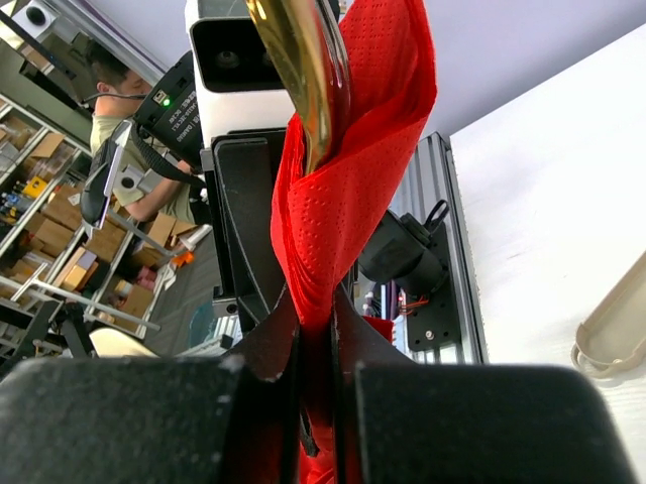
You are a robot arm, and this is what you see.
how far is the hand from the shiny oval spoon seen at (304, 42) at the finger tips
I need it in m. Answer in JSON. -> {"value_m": 0.089}
